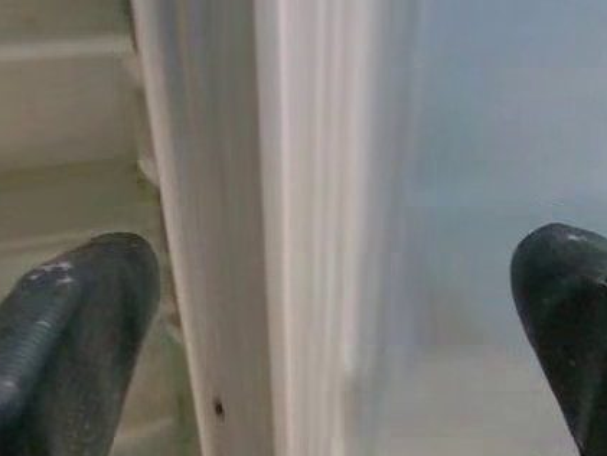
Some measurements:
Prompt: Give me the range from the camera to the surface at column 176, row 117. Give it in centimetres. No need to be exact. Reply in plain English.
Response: From the viewpoint of this photo, the surface at column 176, row 117 is 21 cm away.

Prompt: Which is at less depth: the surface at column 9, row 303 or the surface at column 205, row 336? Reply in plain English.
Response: In the comparison between the surface at column 9, row 303 and the surface at column 205, row 336, the closer to the camera is the surface at column 9, row 303.

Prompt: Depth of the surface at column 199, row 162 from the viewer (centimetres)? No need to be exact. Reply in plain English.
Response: The camera sees the surface at column 199, row 162 at a depth of 22 cm.

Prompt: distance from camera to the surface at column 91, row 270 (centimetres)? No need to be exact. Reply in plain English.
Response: The camera's distance to the surface at column 91, row 270 comes out to 8 cm.

